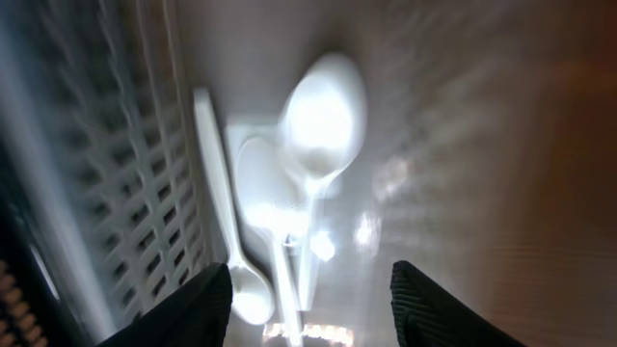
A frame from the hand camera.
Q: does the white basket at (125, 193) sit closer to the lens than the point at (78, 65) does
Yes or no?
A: no
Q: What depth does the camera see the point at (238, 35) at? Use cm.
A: Roughly 15.1 centimeters from the viewpoint.
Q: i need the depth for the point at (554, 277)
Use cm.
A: Maybe 20.2 centimeters.
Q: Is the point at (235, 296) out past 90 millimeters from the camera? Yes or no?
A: yes
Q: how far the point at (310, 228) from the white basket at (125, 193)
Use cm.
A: Roughly 10.8 centimeters in a straight line.
